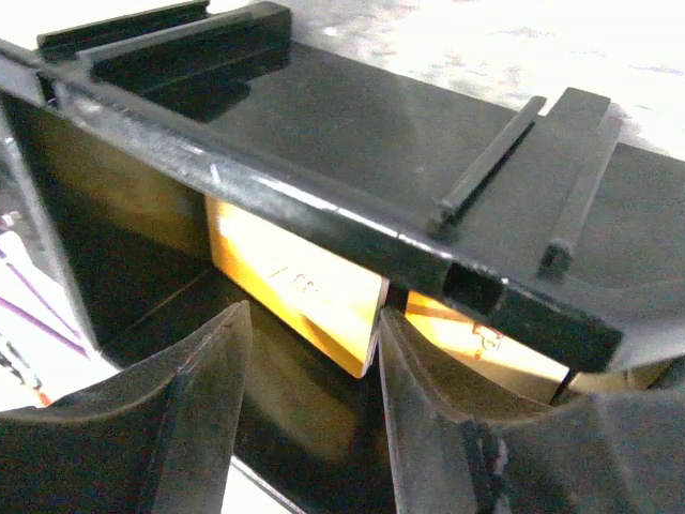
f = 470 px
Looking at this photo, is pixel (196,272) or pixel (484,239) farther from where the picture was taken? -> It's pixel (196,272).
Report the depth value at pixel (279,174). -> Maybe 2.7 inches.
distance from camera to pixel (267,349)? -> The depth is 6.8 inches.
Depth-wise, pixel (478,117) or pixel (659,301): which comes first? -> Pixel (659,301) is nearer the lens.
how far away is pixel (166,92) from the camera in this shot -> About 3.9 inches from the camera.
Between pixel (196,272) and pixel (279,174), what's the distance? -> 5.2 inches or so.
